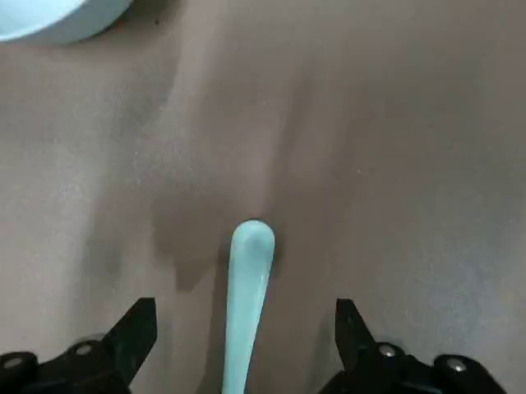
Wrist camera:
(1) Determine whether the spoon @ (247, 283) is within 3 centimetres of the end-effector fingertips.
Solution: yes
